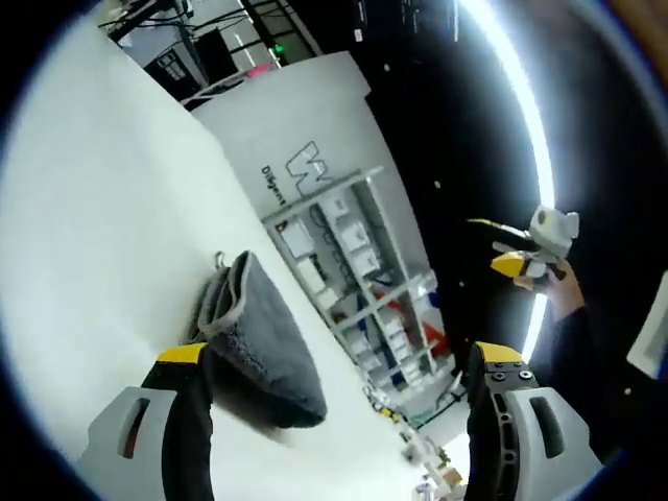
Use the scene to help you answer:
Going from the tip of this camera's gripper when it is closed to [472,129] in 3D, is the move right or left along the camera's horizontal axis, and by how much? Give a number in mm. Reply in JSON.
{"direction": "right", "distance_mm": 1398}

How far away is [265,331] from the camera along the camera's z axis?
19.0cm

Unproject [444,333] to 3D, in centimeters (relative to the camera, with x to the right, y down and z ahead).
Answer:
(247.2, 193.7, 446.2)

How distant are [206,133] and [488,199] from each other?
8.636 feet

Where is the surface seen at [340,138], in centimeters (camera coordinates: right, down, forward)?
(4.3, -151.7, 274.5)

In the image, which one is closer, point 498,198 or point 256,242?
point 256,242

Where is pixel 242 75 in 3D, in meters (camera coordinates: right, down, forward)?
(-1.120, -2.056, 1.827)

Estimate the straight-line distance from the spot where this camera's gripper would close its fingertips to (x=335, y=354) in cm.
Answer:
93.1

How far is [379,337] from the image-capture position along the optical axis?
3.871 meters

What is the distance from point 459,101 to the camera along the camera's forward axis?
1631 millimetres

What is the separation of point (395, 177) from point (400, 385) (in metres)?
4.141

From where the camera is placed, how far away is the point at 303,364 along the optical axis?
0.211m

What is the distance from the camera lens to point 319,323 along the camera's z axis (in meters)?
1.121

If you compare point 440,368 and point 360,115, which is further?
point 440,368

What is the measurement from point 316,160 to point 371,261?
148.6cm

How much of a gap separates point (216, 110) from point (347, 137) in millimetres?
1784

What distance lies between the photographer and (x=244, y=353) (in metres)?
0.141

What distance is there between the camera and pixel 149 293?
125 mm

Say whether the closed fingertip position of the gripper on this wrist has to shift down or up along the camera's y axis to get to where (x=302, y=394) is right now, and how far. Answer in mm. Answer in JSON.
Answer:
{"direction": "down", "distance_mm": 83}

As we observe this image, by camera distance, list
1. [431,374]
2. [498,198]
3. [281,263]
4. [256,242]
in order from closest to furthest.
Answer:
1. [256,242]
2. [281,263]
3. [498,198]
4. [431,374]

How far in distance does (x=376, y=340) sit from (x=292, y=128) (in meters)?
3.771

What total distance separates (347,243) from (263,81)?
2304 millimetres

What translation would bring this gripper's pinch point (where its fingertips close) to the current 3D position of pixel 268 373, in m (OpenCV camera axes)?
(-0.053, 0.049, 0.029)

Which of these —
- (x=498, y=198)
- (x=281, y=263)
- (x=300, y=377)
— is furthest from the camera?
(x=498, y=198)

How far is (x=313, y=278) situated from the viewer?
2784mm

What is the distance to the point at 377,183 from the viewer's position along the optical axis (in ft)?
10.157

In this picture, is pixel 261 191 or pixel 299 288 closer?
pixel 299 288
